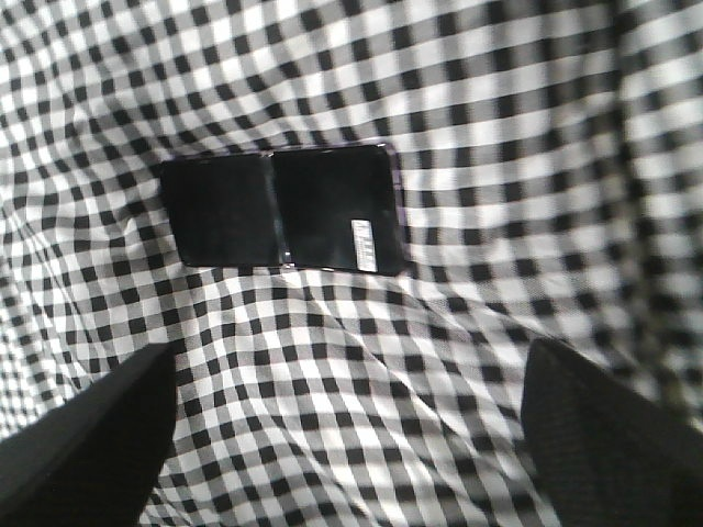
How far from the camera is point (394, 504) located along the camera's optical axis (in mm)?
301

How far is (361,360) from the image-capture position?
0.303 metres

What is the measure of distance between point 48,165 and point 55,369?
0.545 ft

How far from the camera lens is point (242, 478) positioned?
34.3cm

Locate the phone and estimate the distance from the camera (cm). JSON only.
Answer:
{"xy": [280, 212], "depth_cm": 32.4}

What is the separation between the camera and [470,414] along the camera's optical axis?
27.9 centimetres

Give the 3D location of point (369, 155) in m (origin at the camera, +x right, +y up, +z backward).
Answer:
(0.010, 0.049, -0.282)

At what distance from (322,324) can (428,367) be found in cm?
7.1

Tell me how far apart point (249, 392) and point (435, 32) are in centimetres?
22.7

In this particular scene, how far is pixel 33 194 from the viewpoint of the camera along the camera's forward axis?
0.370 meters

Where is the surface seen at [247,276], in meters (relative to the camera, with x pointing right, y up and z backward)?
(-0.067, -0.018, -0.354)

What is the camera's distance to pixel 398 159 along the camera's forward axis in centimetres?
27.7

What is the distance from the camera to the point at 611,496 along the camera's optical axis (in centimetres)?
8.8

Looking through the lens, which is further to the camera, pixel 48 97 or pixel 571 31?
pixel 48 97

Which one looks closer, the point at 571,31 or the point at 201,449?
the point at 571,31

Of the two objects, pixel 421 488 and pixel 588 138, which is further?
pixel 421 488

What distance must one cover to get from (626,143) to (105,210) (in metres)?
0.307

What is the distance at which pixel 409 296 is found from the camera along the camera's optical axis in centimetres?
29.5
